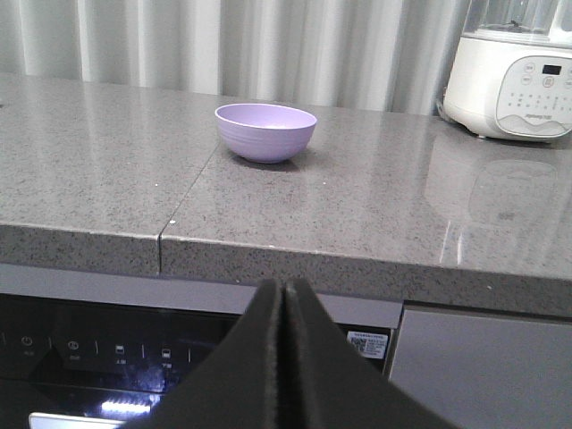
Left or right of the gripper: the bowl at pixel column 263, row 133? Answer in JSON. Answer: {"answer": "left"}
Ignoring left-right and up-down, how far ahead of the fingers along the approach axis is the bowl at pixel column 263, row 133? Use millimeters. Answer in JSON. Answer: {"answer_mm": 423}
